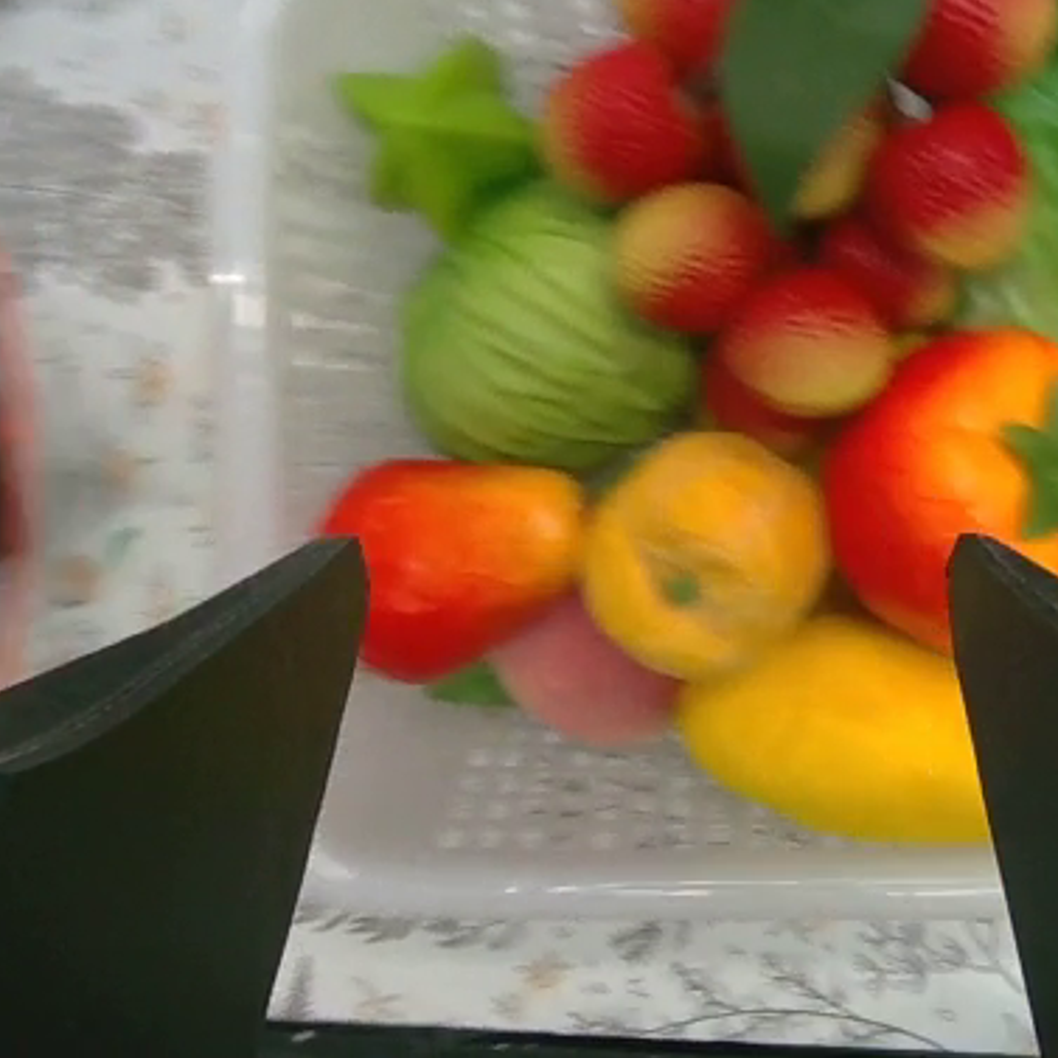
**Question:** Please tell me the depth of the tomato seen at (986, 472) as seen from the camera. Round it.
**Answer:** approx. 24 centimeters

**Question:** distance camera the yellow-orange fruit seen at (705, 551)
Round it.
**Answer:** approx. 26 centimeters

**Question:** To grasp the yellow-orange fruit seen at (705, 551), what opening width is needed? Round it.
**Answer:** approx. 6 centimeters

